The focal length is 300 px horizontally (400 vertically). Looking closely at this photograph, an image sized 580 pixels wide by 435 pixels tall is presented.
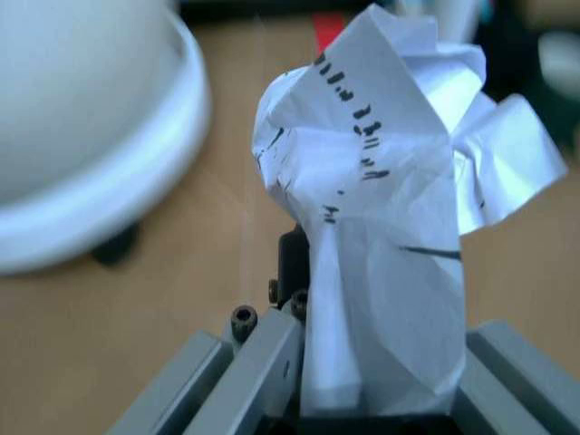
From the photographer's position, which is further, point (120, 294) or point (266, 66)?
point (266, 66)

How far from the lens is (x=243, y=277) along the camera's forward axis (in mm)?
365

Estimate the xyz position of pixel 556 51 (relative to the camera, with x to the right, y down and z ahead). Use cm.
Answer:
(38.0, -18.0, 40.7)

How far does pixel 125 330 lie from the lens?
0.336 m

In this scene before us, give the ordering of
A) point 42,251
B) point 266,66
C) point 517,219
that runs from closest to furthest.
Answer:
point 42,251
point 517,219
point 266,66

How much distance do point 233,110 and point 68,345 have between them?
36.8 centimetres

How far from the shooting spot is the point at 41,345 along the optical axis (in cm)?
33.1

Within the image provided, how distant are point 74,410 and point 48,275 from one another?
0.503 ft

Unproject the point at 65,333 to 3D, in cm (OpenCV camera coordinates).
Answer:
(-25.8, 9.7, 33.7)

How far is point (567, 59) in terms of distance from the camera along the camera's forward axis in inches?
15.86

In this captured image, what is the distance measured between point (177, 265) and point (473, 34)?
0.496m

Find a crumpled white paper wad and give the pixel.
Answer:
[381, 218]

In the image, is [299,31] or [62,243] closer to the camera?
[62,243]

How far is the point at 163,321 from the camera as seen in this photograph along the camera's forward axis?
1.117 ft

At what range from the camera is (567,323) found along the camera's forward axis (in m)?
0.324

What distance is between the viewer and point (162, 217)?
0.420 meters

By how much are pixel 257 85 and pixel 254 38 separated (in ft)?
0.516

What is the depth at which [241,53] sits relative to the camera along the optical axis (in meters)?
0.651
